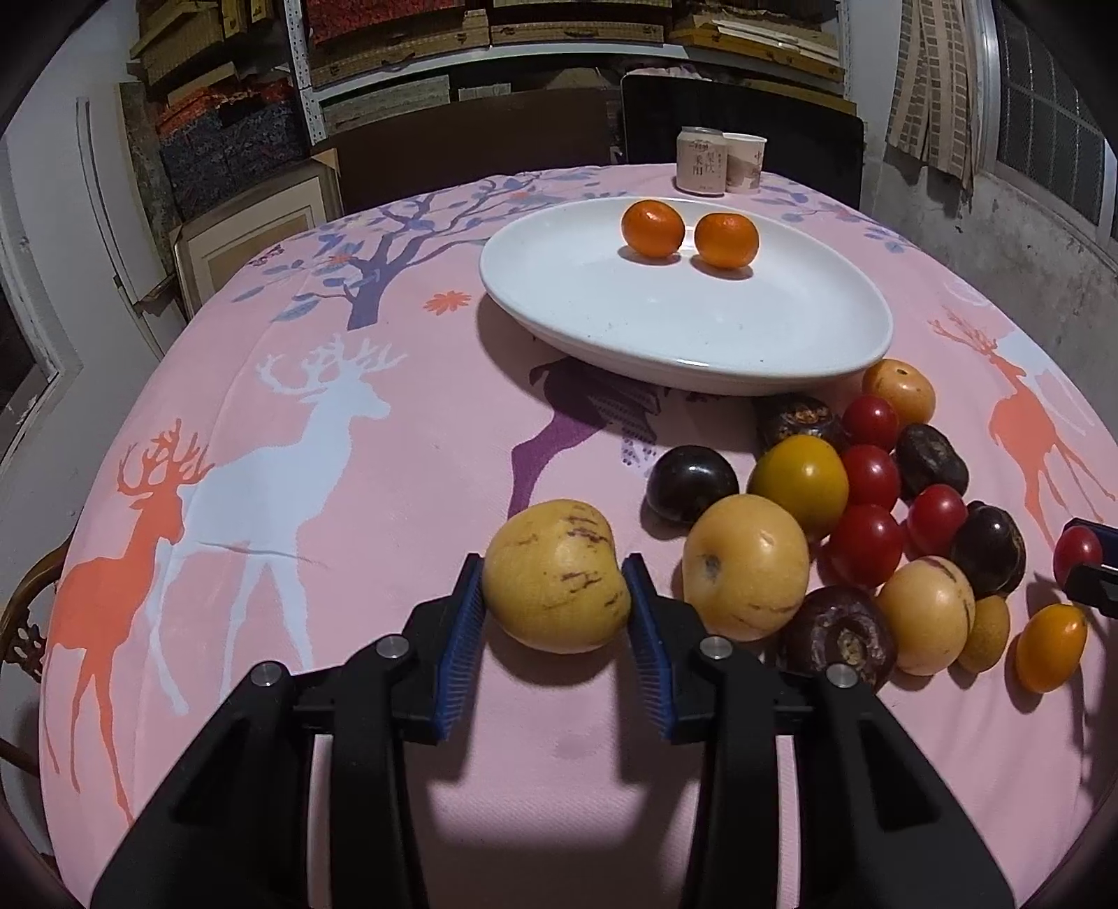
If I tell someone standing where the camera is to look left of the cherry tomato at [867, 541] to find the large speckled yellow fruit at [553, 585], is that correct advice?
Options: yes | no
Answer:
yes
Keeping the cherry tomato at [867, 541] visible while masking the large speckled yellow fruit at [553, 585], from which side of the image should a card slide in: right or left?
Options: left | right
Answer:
left
